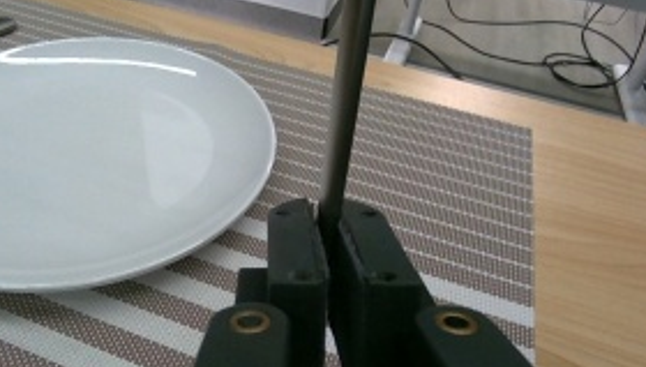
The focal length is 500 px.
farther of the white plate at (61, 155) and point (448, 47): point (448, 47)
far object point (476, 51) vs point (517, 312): point (476, 51)
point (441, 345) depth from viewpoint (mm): 67
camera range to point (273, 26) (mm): 1773
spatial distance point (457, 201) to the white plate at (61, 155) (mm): 214
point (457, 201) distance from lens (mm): 278
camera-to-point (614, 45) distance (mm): 2006
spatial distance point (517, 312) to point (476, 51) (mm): 1721
